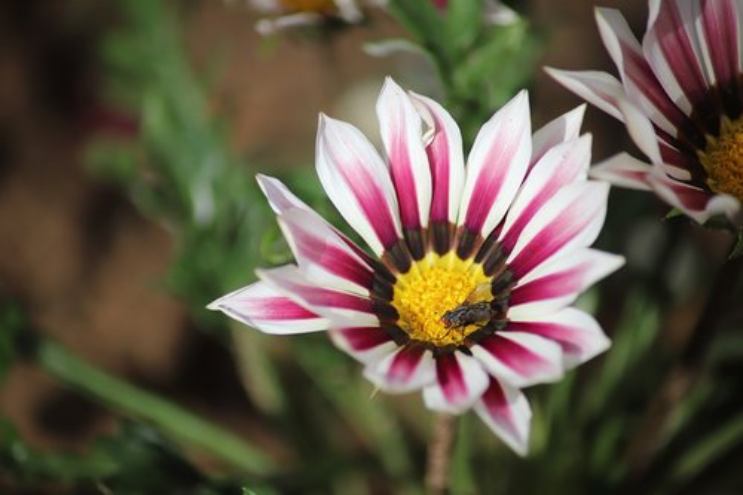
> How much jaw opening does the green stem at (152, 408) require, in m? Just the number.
0.006
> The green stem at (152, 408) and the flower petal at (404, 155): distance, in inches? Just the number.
4.1
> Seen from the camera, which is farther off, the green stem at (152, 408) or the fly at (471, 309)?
green stem
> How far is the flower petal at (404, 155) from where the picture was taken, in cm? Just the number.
23.2
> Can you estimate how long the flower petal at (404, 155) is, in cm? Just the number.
2.8
